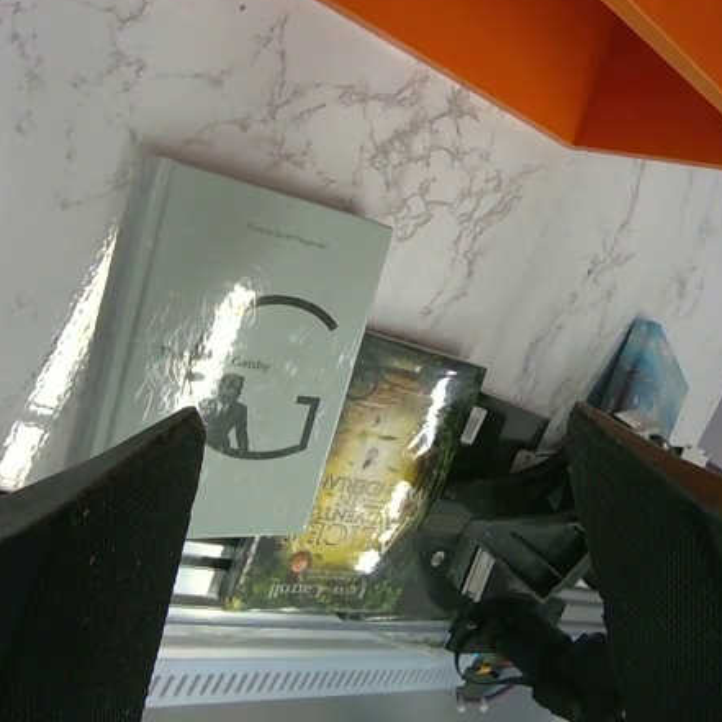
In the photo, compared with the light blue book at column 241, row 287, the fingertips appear lower.
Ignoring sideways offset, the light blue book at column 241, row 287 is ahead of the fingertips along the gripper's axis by 17.4 centimetres.
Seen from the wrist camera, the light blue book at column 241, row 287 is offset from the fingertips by 8.2 centimetres left.
